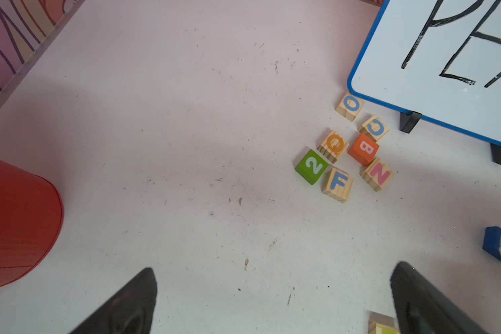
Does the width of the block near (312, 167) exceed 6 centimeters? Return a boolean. false
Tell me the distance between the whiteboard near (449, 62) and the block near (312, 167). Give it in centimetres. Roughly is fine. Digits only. 21
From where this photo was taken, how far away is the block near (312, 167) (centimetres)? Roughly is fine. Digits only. 28
